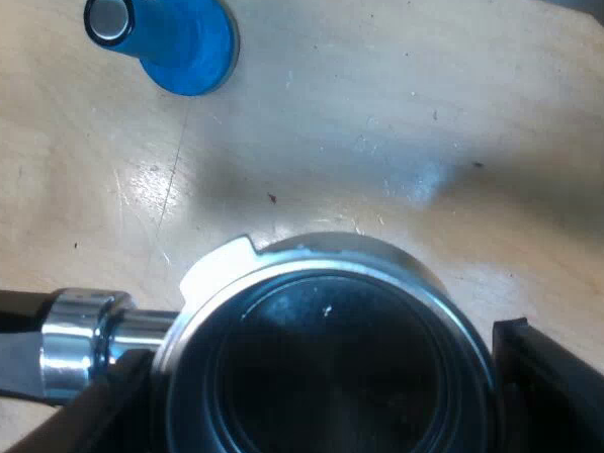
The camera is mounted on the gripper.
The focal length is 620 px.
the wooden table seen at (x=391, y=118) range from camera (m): 0.287
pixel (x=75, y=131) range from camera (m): 0.343
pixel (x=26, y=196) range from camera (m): 0.359
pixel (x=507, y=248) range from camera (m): 0.276
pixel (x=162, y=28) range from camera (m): 0.266
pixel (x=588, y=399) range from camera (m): 0.079
